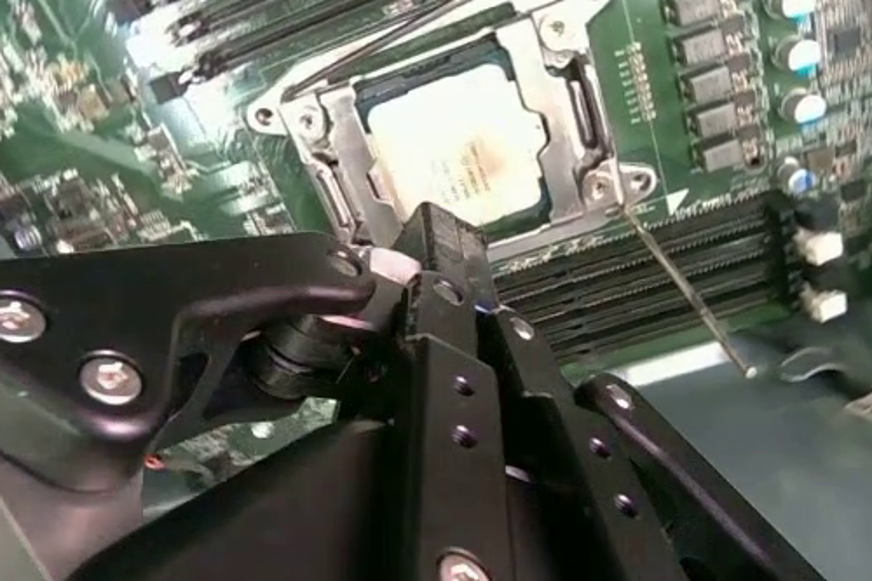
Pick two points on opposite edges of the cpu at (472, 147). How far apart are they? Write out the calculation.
True size ≈ 4.6 cm
Opposite edges: (381, 169), (544, 131)
Apparent size = √((544 − 381)² + (169 − 131)²) = 167 px
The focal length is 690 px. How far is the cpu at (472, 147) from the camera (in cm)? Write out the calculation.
Depth = focal length × true size ÷ apparent size = 690 × 4.6 ÷ 167 = 19.0 cm
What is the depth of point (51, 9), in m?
0.185
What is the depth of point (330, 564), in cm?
6.8
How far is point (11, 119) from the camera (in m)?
0.201
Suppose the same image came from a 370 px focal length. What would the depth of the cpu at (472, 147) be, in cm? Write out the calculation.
Depth = focal length × true size ÷ apparent size = 370 × 4.6 ÷ 167 = 10.2 cm
